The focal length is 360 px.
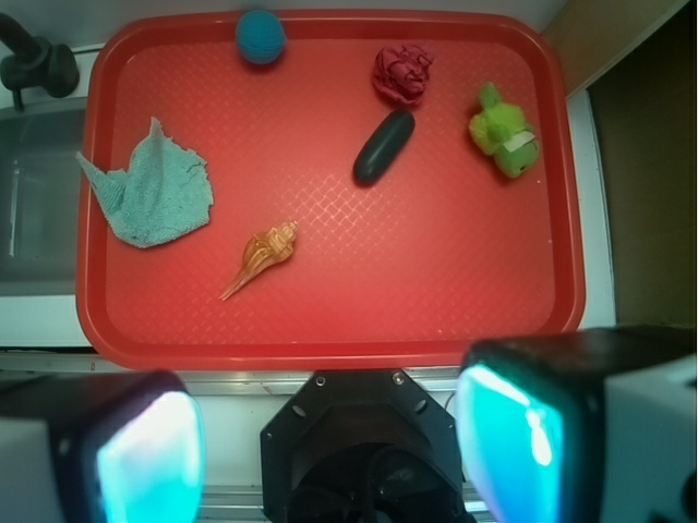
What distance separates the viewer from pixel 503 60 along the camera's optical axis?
0.33 metres

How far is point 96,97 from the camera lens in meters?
0.31

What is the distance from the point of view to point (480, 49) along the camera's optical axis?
0.33 m

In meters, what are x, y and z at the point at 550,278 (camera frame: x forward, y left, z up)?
(0.312, -0.194, -0.010)

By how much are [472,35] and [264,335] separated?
335 millimetres

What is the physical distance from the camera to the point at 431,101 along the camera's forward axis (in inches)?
12.74

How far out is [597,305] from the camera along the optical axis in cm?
31.9

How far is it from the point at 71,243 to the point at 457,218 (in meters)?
0.35

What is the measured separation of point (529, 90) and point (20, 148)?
494 mm

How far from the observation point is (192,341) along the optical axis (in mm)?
302

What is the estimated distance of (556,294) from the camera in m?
0.31

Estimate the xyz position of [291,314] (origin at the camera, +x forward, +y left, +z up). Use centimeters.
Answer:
(30.5, 3.4, -4.0)

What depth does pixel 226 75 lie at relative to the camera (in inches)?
12.68

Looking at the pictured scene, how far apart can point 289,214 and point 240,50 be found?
15.4cm

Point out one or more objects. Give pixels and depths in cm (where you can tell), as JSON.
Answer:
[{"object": "blue ball", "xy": [260, 37], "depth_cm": 29.9}, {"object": "tray", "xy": [328, 353]}]
